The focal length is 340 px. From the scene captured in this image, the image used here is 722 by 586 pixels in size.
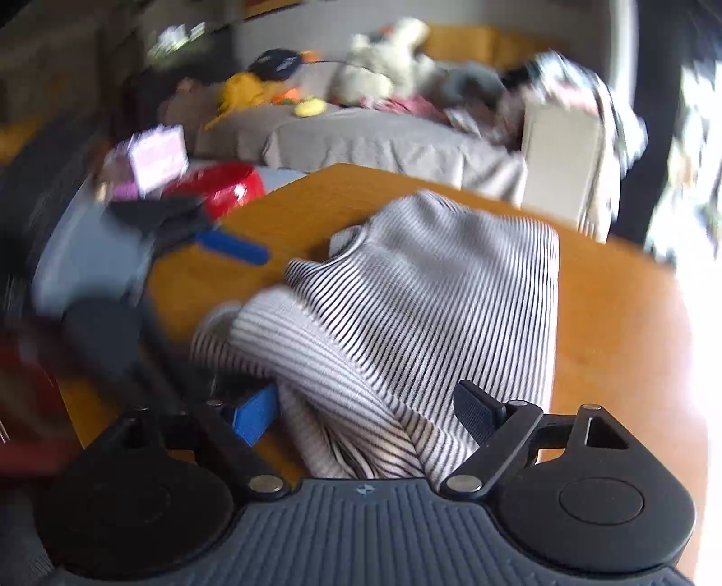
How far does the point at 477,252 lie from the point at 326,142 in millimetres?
1153

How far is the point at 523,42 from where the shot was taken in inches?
43.46

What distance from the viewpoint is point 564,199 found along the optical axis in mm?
834

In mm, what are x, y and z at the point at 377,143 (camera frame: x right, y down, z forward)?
(44, -574, 1091)

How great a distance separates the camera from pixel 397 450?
135mm

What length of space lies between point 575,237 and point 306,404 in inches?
15.00

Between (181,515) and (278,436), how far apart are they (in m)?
0.14

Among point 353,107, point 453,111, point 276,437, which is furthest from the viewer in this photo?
point 353,107

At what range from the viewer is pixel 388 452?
134mm

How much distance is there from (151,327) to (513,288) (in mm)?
229

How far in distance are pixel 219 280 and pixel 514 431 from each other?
0.28m

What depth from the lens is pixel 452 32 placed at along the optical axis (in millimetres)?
1235

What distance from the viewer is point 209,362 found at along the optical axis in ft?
0.52

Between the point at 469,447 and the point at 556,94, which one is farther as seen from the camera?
the point at 556,94

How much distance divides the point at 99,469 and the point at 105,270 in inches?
5.03

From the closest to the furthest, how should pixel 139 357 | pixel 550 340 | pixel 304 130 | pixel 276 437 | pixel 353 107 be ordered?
pixel 139 357
pixel 276 437
pixel 550 340
pixel 304 130
pixel 353 107

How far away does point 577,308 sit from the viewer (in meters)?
0.26

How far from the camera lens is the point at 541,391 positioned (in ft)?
0.55

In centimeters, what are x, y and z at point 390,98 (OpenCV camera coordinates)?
(11.6, -97.7, 136.8)

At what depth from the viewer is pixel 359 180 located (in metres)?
0.47

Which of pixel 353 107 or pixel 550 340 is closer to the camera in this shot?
pixel 550 340

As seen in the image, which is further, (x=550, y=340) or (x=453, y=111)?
(x=453, y=111)

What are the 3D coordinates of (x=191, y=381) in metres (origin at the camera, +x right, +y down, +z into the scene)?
(-0.081, 0.035, 0.139)
